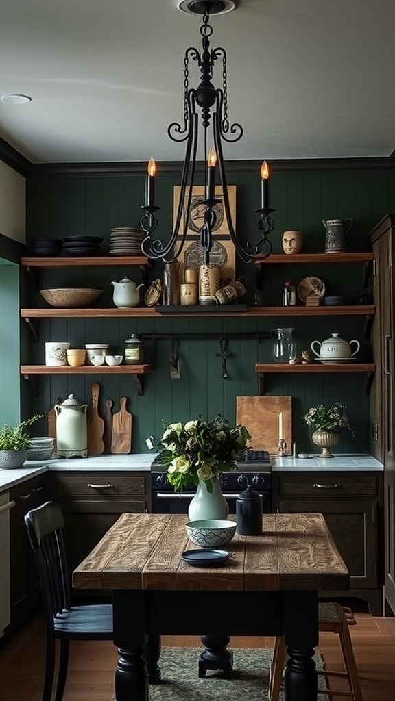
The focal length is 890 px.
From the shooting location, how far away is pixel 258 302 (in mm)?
5668

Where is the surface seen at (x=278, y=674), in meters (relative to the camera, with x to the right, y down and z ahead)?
(0.33, 1.34, 3.66)

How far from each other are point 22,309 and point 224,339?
1302 mm

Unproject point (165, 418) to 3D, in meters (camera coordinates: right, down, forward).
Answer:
(-0.21, 0.45, 5.81)

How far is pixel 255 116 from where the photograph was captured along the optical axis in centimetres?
469

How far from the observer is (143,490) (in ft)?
17.3

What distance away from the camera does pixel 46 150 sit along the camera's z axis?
17.9ft

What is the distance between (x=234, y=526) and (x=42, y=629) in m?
2.17

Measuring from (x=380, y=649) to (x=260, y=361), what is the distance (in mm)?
1974

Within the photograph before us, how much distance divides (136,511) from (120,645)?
7.67ft

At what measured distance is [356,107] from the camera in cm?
454

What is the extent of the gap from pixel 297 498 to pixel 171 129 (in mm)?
2249

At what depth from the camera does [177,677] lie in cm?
417

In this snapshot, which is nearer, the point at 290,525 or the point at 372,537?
the point at 290,525

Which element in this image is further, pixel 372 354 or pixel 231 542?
pixel 372 354

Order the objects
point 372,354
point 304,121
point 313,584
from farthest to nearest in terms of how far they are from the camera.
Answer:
1. point 372,354
2. point 304,121
3. point 313,584

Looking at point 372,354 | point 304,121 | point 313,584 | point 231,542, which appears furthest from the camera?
point 372,354

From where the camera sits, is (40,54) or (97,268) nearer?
(40,54)

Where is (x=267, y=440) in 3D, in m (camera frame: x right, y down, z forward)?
(0.45, 0.58, 5.72)

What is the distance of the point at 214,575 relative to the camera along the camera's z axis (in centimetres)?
289

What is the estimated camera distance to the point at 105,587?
2.91 m

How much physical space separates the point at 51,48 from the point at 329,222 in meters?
2.45

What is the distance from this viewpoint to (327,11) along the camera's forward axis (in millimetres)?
3291
